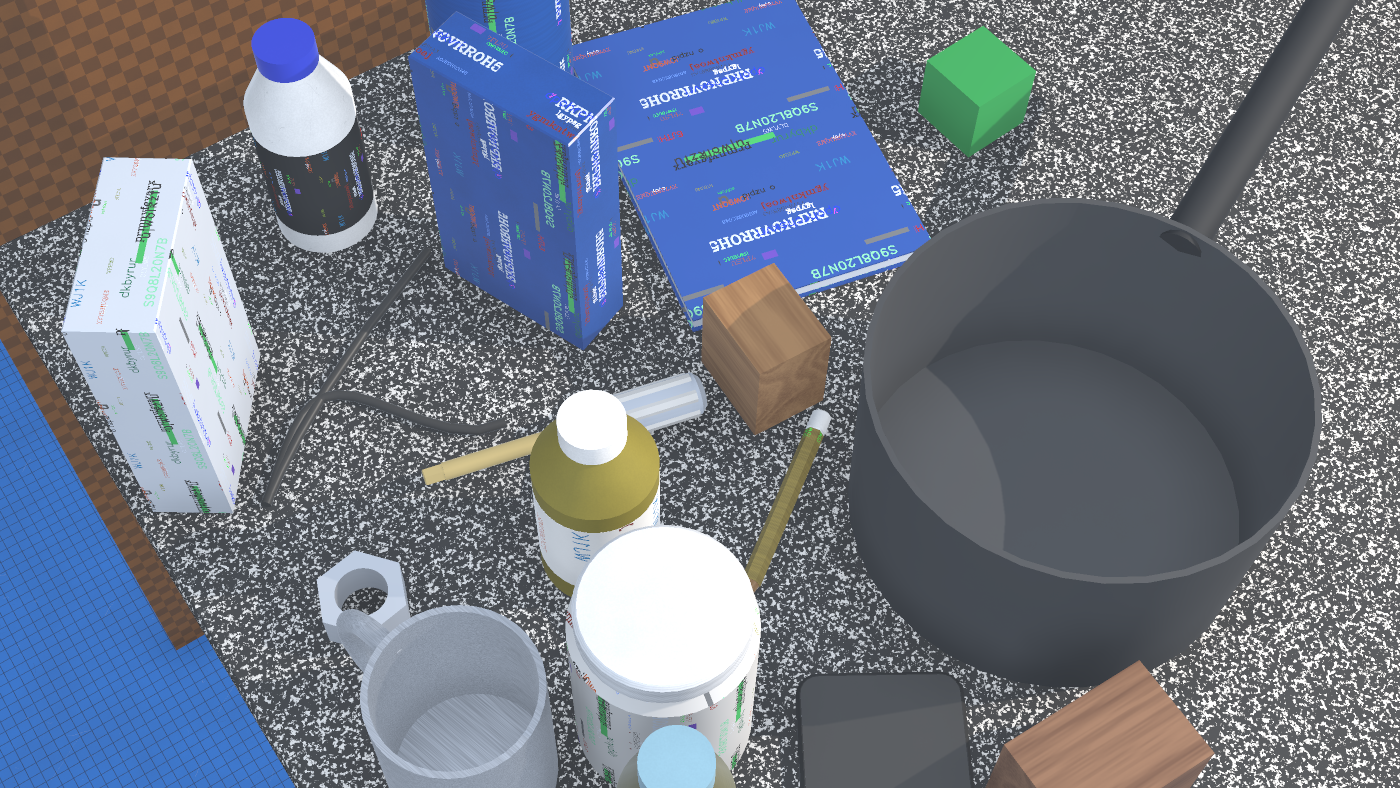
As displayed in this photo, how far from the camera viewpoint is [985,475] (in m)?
0.89

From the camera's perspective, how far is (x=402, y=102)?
3.338 feet

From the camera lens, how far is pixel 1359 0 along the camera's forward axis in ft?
3.51

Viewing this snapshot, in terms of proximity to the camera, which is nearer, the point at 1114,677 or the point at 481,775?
the point at 481,775

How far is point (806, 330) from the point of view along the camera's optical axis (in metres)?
0.87

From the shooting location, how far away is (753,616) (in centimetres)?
71.9

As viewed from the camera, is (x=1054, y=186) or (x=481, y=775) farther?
(x=1054, y=186)

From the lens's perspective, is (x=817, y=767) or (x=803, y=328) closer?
(x=817, y=767)

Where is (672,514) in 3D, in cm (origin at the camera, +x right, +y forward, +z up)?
(-1.3, 88.0, -5.9)

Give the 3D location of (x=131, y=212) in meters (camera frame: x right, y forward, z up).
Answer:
(-0.245, 0.775, 0.078)

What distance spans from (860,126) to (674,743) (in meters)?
0.43

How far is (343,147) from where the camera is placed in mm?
904

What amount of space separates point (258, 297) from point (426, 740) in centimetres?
26.8

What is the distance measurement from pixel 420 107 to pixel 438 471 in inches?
6.86

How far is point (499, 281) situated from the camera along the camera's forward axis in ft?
3.05

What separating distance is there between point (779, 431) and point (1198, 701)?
238mm

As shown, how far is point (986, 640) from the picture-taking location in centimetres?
81.1

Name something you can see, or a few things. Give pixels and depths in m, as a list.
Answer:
- block (764,348): 0.864 m
